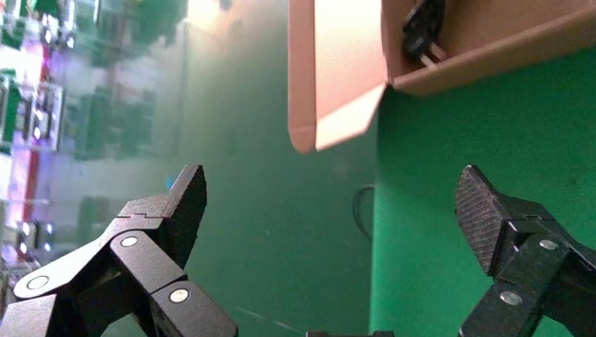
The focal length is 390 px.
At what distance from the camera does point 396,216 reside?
0.423 metres

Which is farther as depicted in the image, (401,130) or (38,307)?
(401,130)

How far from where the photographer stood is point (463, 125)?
0.369m

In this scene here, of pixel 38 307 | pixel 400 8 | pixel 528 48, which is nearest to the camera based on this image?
pixel 38 307

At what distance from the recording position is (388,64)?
390mm

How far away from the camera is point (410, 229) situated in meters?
0.409

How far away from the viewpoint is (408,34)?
39.7 cm

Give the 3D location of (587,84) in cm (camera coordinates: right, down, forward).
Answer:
(22.4, -6.6, 29.4)

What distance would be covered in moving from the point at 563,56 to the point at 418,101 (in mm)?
137

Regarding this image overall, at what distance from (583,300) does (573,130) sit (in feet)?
0.838

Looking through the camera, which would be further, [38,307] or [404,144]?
[404,144]

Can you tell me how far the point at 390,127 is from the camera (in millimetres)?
436

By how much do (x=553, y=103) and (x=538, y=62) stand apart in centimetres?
3.8

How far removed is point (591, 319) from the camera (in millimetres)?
98

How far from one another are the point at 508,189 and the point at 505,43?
0.123 metres

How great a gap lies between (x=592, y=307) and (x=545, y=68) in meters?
0.282

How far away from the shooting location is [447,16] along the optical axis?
1.284 ft

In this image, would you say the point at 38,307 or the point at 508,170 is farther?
the point at 508,170

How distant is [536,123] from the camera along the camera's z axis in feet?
1.050

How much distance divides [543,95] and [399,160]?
0.151 metres

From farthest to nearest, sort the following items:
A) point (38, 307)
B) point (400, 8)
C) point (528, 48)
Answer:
point (400, 8) → point (528, 48) → point (38, 307)

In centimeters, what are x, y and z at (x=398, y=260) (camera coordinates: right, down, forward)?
(10.7, 9.8, 41.8)

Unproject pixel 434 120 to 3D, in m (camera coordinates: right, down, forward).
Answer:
(0.139, -0.049, 0.393)
